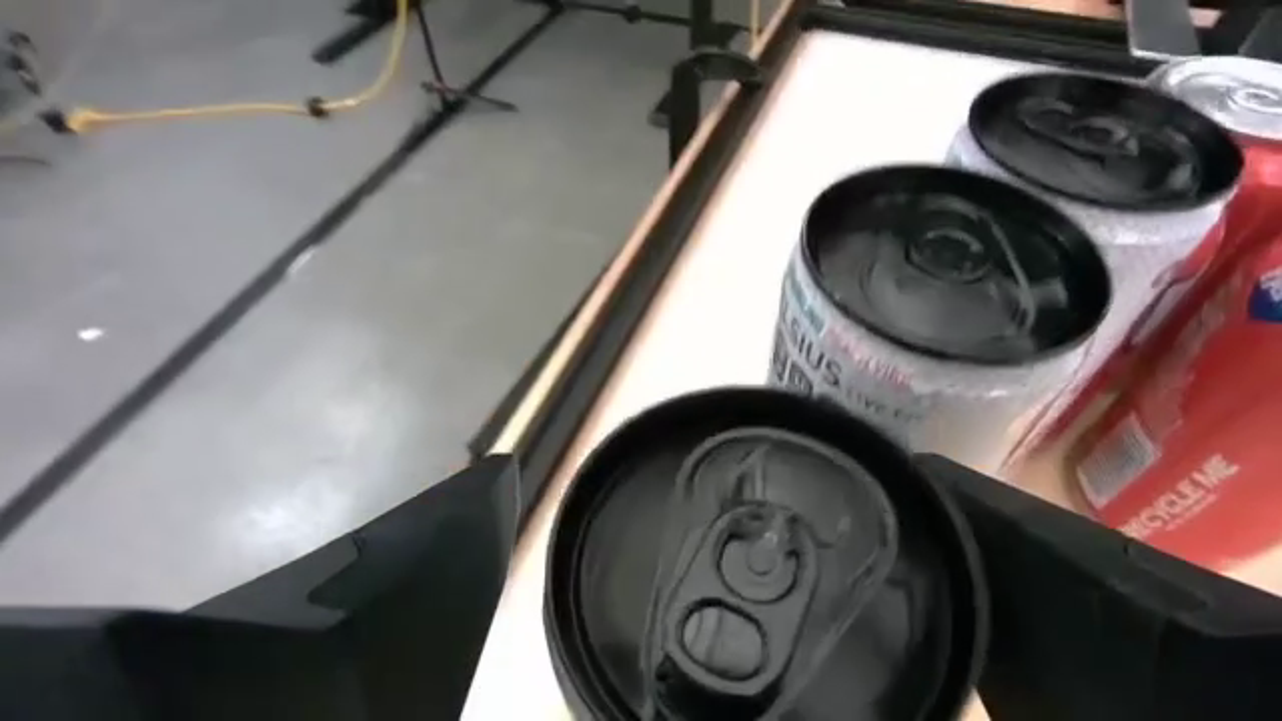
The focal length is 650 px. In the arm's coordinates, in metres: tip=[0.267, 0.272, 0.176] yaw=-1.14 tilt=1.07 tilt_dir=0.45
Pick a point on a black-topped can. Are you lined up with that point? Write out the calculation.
Black-topped can: pixel (762, 561)
Where the gripper would land, going straight down: (706, 480)
Offset right in the picture ≈ 0.005 m
Offset up in the picture ≈ -0.022 m
Picture right, in the arm's axes = (cos(yaw), sin(yaw)) = (cos(-1.14), sin(-1.14)) = (0.418, -0.909)
Picture up, in the arm's axes = (-sin(yaw), cos(yaw)) = (0.909, 0.418)
Move = offset right × picture right + offset up × picture up = 0.005 × (0.418, -0.909) + (-0.022) × (0.909, 0.418) = (-0.018, -0.014) m
Goal = tip + move = (0.267, 0.272) + (-0.018, -0.014) = (0.249, 0.258) m
Length of the move = √((-0.018)² + (-0.014)²) = 0.023 m
Lined up (within 0.02 m)? 0.023 ≥ 0.02, so no
